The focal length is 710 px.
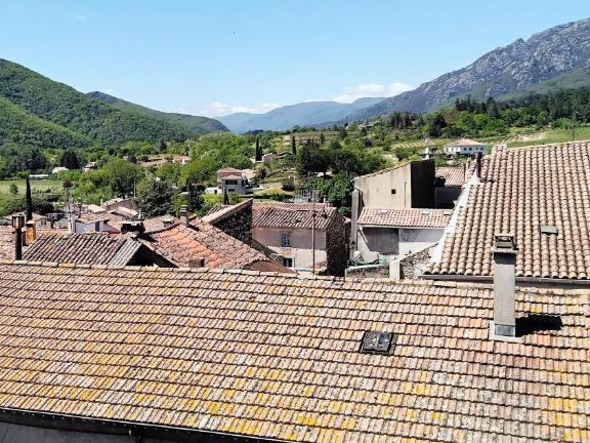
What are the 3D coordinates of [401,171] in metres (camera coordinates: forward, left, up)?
(55.31, -8.08, 3.88)

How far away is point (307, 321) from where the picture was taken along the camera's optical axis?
1067 centimetres

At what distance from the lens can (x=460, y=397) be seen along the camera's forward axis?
8926mm

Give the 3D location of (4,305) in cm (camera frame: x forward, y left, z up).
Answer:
(1184, 498, -144)

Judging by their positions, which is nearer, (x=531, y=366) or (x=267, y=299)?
(x=531, y=366)

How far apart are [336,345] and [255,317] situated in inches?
56.2

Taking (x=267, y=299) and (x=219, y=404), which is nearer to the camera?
(x=219, y=404)

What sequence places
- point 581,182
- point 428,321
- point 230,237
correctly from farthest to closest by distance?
1. point 230,237
2. point 581,182
3. point 428,321

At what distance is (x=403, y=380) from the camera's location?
9251mm

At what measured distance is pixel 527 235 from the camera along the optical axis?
1812 centimetres

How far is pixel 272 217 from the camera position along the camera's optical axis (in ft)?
181

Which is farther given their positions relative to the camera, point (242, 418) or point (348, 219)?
point (348, 219)

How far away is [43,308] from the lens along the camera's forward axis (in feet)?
38.2

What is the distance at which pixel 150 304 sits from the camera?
11453mm

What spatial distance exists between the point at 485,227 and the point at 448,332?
9377 mm

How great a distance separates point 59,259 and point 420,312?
49.6 feet

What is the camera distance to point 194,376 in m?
9.63

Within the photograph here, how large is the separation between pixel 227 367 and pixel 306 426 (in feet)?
5.23

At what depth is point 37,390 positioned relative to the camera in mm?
9567

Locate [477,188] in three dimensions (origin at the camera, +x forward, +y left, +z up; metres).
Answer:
(21.61, -5.39, 1.02)

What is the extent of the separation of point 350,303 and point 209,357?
2352 mm

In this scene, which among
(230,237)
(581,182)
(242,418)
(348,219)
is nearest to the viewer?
(242,418)

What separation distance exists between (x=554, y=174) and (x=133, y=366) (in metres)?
15.9
